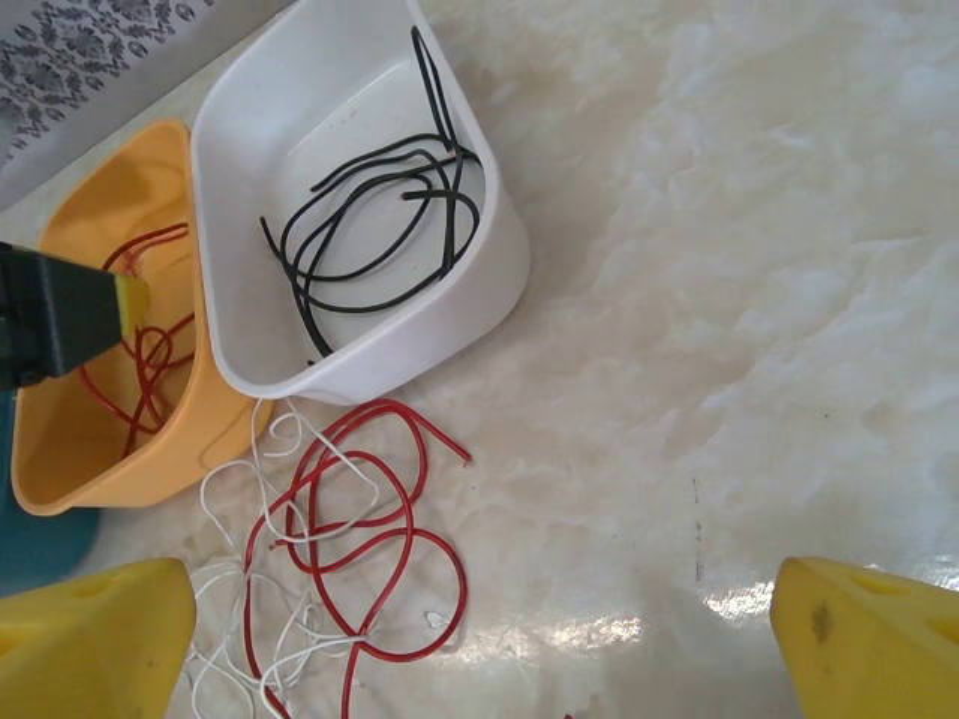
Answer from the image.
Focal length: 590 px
If one sentence says the orange bin @ (68, 438) is not left of centre and another says the orange bin @ (68, 438) is not right of centre, which sentence is correct, the second or the first?
the second

Would the orange bin @ (68, 438) appear on the right or left if this photo were shown mirrored?
right

